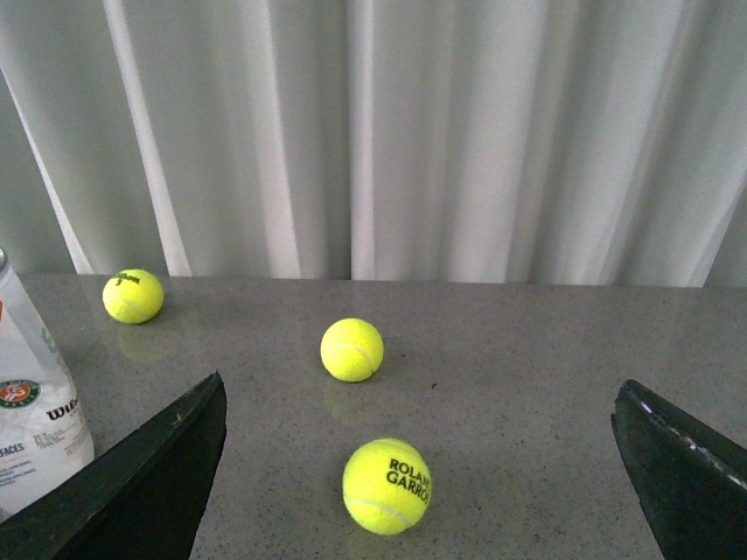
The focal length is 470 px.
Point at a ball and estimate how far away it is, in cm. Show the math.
Pixel: (388, 477)
Edge pixels: (365, 444), (407, 528)
Span in the image = √((407 − 365)² + (528 − 444)²) = 94 px
True span ≈ 6.6 cm
Distance from the camera = focal length × true span / span in the image = 470 × 6.6 / 94 = 33.0 cm
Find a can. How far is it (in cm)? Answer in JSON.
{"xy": [44, 434], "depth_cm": 33.8}
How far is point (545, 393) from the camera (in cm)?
49.9
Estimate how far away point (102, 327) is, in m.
0.593
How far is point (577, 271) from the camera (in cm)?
71.0
